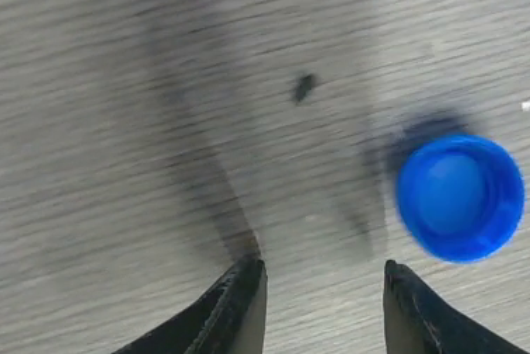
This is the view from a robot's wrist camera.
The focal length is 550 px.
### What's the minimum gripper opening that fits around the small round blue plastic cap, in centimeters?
3

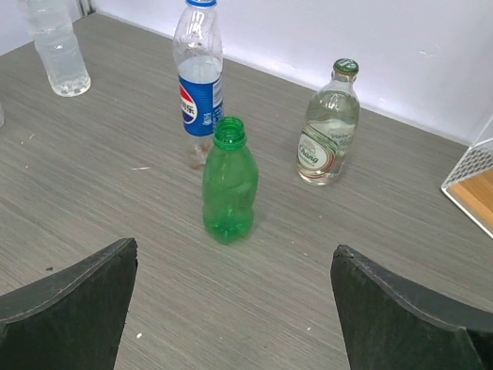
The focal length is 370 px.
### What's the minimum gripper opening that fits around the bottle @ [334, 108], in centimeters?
6

